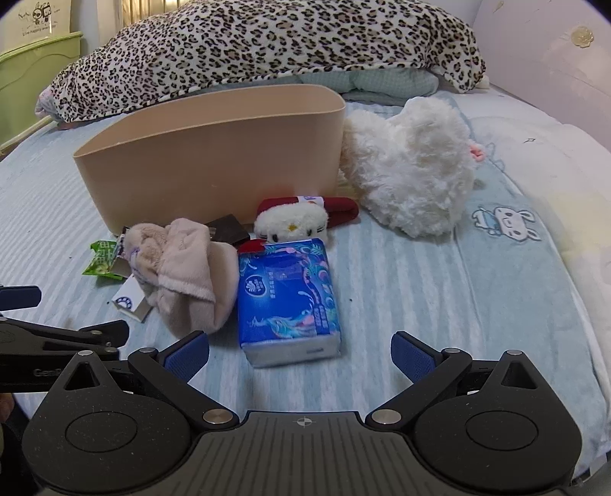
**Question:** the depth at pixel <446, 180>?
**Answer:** 9.3 inches

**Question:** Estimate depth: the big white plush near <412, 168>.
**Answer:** 9.7 inches

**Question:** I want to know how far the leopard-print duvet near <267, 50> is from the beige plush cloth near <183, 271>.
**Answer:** 27.2 inches

